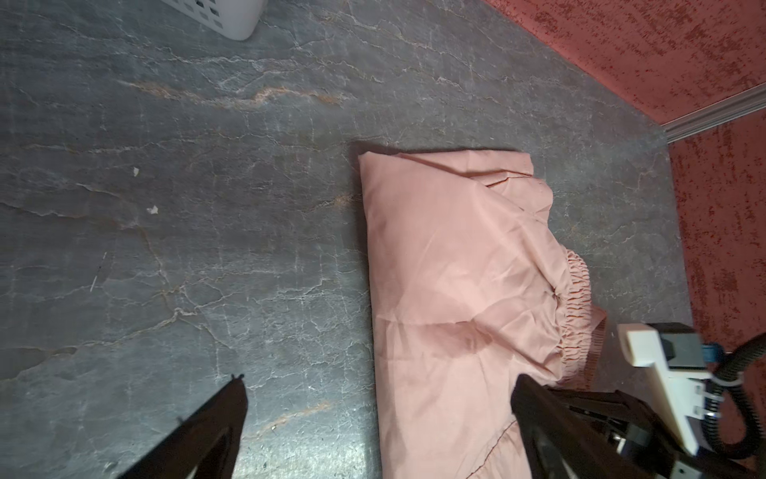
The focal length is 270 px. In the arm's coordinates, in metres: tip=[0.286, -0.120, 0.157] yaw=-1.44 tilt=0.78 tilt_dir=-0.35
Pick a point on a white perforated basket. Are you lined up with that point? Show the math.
White perforated basket: at (229, 17)
Where the gripper would land if it went straight down: (303, 339)
Error right in the picture ≈ -0.075 m
Error up in the picture ≈ 0.231 m
Picture right, in the arm's axes = (cos(yaw), sin(yaw)) = (cos(-1.44), sin(-1.44)) = (0.130, -0.991)
Picture up, in the arm's axes = (-sin(yaw), cos(yaw)) = (0.991, 0.130)
Move = error right × picture right + error up × picture up = -0.075 × (0.130, -0.991) + 0.231 × (0.991, 0.130) = (0.219, 0.104) m
New position = tip + move = (0.286, -0.120) + (0.219, 0.104) = (0.505, -0.016) m
Distance to move = √(0.219² + 0.104²) = 0.242 m
Lined up (within 0.02 m)? 0.242 ≥ 0.02, so no
